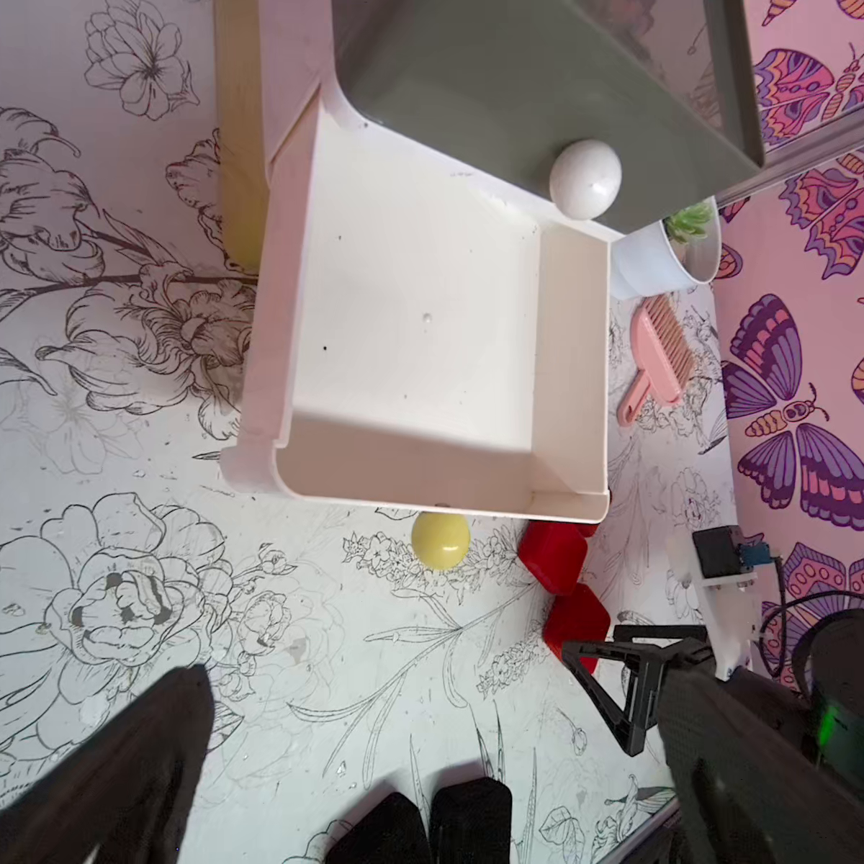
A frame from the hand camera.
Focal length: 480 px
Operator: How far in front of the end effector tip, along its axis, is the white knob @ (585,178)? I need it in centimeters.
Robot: 14.7 cm
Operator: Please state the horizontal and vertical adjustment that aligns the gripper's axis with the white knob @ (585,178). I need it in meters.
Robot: right 0.057 m; up 0.083 m
